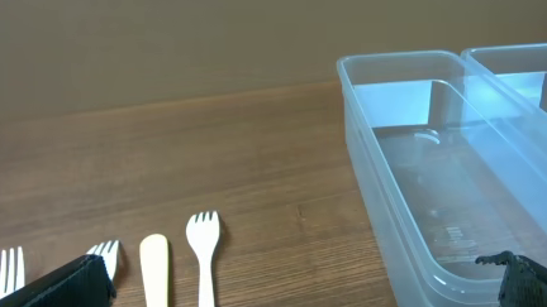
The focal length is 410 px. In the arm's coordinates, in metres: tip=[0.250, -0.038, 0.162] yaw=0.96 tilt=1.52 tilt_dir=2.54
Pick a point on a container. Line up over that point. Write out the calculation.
Container: at (471, 196)
Where the gripper would land: below the image
Gap right in the image: about 0.148 m
Gap up in the image: about 0.242 m
Image right, in the arm's axes = (cos(yaw), sin(yaw)) = (cos(0.96), sin(0.96)) = (0.574, 0.819)
Image up, in the arm's axes = (-sin(yaw), cos(yaw)) = (-0.819, 0.574)
Move = gap right * image right + gap up * image up = 0.148 * (0.574, 0.819) + 0.242 * (-0.819, 0.574) = (-0.113, 0.260) m
Goal = tip + move = (0.250, -0.038) + (-0.113, 0.260) = (0.137, 0.222) m
Distance to move = sqrt((-0.113)^2 + 0.260^2) = 0.283 m
Lined up before moving (within 0.02 m)? 0.283 >= 0.02, so no
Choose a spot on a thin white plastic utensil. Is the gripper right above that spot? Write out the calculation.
Thin white plastic utensil: at (152, 286)
Where the gripper would land: below the image
Gap right in the image: about -0.123 m
Gap up in the image: about 0.145 m
Image right, in the arm's axes = (cos(yaw), sin(yaw)) = (cos(0.96), sin(0.96)) = (0.574, 0.819)
Image up, in the arm's axes = (-sin(yaw), cos(yaw)) = (-0.819, 0.574)
Move = gap right * image right + gap up * image up = -0.123 * (0.574, 0.819) + 0.145 * (-0.819, 0.574) = (-0.189, -0.018) m
Goal = tip + move = (0.250, -0.038) + (-0.189, -0.018) = (0.061, -0.056) m
Distance to move = sqrt((-0.189)^2 + (-0.018)^2) = 0.190 m
Lined up (within 0.02 m)? 0.190 >= 0.02, so no
